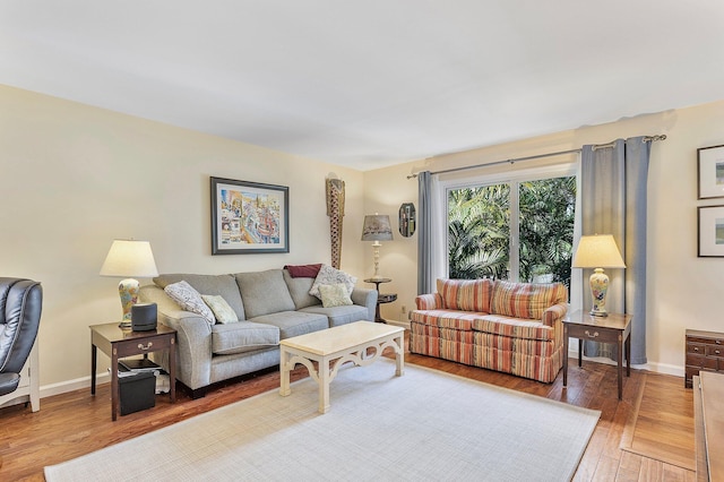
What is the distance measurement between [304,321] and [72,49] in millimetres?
2716

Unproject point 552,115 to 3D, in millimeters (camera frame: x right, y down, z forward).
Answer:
(1788, -1173, 3414)

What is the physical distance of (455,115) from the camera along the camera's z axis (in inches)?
134

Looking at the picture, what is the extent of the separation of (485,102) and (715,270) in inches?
97.7

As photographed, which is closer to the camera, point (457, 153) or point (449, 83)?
point (449, 83)

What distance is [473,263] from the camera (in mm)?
4797

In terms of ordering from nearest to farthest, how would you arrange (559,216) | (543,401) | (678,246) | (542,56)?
(542,56), (543,401), (678,246), (559,216)

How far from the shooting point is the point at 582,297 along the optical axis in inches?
150

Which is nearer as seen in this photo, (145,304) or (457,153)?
(145,304)

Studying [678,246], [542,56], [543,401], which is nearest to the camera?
[542,56]

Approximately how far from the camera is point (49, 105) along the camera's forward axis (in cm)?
294

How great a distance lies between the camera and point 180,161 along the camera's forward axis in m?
3.72

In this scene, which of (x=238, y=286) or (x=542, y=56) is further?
(x=238, y=286)

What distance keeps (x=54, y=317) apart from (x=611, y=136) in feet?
17.4

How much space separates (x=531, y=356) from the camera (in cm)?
324

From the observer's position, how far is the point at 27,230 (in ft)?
9.32

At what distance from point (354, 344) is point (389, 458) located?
3.02 ft

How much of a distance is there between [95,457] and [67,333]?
1.39 meters

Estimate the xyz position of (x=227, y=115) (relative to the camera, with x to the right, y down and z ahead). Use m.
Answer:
(-1.24, -1.16, 3.38)

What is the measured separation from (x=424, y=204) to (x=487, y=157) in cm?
98

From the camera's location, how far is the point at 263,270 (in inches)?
175

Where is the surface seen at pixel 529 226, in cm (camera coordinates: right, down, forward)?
(199, -17, 432)

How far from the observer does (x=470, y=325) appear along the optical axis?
3623 millimetres
